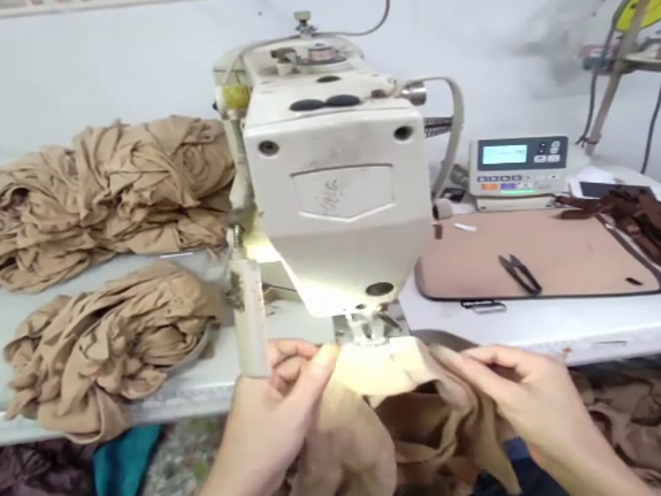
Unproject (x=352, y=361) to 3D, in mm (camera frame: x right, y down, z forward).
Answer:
(18, 118, 344)

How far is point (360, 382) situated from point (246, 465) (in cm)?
10.3

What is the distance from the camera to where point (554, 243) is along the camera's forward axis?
1.994 ft

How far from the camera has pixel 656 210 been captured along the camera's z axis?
25.17 inches

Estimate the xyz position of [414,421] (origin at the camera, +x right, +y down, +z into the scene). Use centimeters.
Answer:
(8.9, 24.0, 46.5)

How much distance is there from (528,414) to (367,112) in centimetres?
30.3

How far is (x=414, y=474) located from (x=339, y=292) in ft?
1.20

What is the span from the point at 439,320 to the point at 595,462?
258 mm

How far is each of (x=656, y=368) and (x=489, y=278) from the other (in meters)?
0.81

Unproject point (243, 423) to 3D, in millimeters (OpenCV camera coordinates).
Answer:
(-63, 167, 322)

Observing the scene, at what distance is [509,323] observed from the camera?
52.0cm

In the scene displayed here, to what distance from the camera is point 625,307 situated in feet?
1.67

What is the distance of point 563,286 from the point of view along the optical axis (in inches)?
20.92

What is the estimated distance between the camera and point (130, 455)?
3.847 ft

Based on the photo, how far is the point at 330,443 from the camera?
35.6cm

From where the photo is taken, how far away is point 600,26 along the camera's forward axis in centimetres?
66.8

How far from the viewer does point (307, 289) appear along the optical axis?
266 mm
